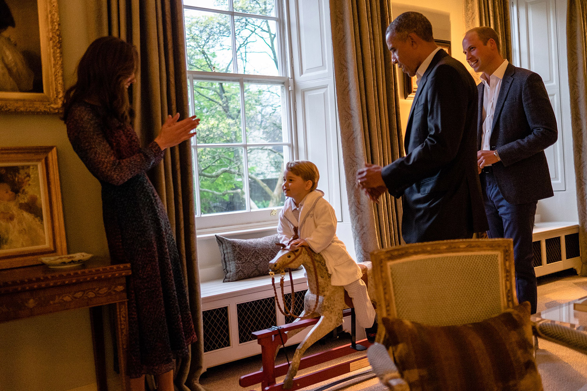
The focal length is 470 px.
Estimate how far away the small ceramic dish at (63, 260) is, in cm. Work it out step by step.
Endpoints: (42, 261), (92, 255)
Physical span ≈ 21.6 cm
Span in pixels = √((92 - 42)² + (261 - 255)²) = 50 px
Depth = focal length × physical span / span in pixels = 470 × 21.6 / 50 = 203.0 cm
